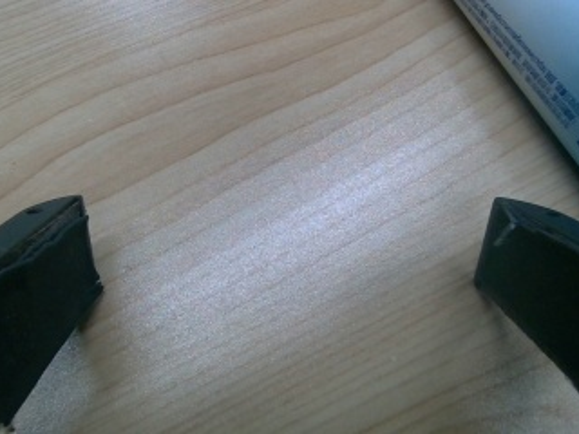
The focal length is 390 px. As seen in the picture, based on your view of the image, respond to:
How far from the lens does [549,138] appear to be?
12.4 cm

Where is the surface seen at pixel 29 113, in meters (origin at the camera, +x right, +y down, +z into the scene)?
(-0.078, -0.031, 0.112)

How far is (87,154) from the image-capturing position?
0.11 m

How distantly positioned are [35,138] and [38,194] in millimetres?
19

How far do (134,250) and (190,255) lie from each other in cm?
1.5

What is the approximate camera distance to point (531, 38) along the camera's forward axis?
0.376 ft

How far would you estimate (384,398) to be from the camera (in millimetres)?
92

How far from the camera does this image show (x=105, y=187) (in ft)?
0.34

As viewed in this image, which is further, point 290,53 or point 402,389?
point 290,53

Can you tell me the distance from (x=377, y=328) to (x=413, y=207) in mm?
35

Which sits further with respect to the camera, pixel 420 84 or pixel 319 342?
pixel 420 84

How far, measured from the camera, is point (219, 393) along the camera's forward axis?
9.0 centimetres

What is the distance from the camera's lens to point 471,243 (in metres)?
0.11

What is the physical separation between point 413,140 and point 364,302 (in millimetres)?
51

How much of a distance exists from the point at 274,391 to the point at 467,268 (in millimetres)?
59

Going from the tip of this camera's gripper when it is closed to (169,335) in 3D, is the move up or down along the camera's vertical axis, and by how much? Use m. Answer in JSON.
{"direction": "down", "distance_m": 0.027}

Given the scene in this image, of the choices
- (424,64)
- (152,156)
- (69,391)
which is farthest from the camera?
(424,64)

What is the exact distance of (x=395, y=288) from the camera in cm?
10.2

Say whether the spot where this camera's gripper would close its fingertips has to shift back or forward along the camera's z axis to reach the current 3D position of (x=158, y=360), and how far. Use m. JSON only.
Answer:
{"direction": "back", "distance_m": 0.021}

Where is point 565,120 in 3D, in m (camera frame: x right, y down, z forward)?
(0.075, -0.026, 0.112)

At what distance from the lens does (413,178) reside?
0.11 m

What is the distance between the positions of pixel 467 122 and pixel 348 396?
87 mm

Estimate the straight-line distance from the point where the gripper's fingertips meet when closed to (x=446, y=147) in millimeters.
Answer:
50

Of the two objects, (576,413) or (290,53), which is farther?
(290,53)

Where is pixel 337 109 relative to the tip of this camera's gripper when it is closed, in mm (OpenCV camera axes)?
(13, -35, 9)

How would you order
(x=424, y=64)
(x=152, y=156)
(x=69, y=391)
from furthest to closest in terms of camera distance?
(x=424, y=64) → (x=152, y=156) → (x=69, y=391)

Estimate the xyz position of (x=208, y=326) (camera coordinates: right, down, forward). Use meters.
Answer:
(-0.020, 0.027, 0.095)
